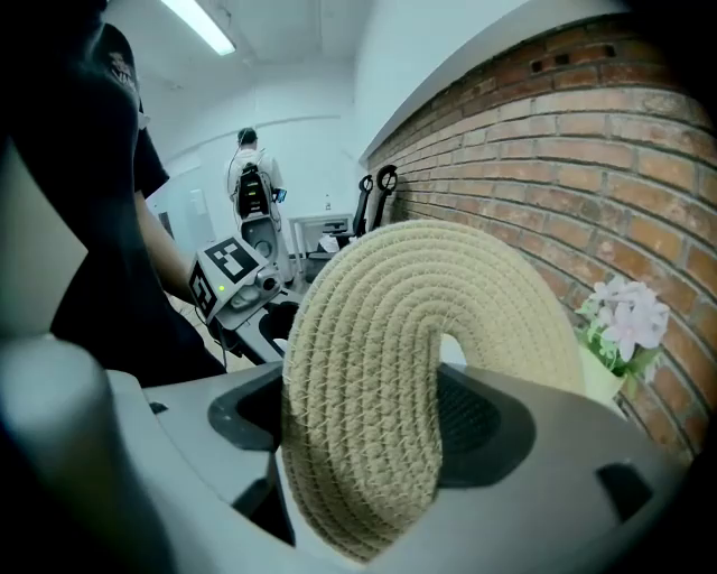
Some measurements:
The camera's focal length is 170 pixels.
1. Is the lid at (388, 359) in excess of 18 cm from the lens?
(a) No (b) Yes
(a) No
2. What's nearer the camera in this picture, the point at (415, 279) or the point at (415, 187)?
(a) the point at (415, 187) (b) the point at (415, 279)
(b) the point at (415, 279)
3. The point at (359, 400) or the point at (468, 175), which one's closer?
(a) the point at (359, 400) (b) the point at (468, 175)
(a) the point at (359, 400)
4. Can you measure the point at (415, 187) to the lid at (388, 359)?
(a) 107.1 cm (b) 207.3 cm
(a) 107.1 cm
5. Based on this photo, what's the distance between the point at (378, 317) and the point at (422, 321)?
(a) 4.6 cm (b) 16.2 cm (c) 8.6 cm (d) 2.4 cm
(d) 2.4 cm
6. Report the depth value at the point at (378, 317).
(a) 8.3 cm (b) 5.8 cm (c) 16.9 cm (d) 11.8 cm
(a) 8.3 cm
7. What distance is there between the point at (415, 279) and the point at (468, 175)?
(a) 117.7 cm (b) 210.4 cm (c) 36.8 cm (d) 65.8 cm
(d) 65.8 cm
